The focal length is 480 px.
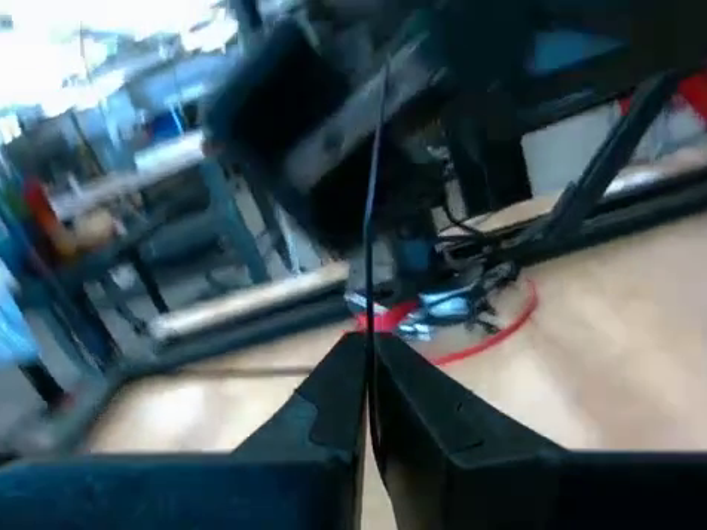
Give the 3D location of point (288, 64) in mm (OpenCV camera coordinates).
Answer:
(-16, -51, 120)

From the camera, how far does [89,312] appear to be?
1.511 m

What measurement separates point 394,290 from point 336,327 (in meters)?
0.085

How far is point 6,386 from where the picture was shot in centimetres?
241.8

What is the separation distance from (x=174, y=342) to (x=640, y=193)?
1.793 ft

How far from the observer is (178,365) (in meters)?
0.544

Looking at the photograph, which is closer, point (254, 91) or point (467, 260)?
point (254, 91)

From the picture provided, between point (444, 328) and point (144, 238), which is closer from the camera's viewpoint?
point (444, 328)

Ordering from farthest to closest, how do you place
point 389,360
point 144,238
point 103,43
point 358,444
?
point 103,43 → point 144,238 → point 389,360 → point 358,444

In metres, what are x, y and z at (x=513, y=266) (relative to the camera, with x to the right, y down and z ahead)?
(0.153, 0.002, 0.472)

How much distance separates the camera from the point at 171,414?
1.526 ft

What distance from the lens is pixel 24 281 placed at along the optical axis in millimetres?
1435

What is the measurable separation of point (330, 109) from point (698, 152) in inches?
23.24

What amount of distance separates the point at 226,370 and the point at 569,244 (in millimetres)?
373

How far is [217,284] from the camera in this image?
2418 millimetres

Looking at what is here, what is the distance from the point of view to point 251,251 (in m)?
2.351

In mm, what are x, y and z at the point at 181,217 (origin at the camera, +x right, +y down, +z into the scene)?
(-830, -229, 2277)

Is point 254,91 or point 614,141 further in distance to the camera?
point 614,141

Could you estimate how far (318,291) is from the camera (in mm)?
563

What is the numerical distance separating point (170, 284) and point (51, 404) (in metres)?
0.765

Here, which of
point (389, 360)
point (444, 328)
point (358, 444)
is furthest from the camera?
point (444, 328)

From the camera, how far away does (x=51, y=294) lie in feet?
4.717

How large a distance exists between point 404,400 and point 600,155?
1.512 feet
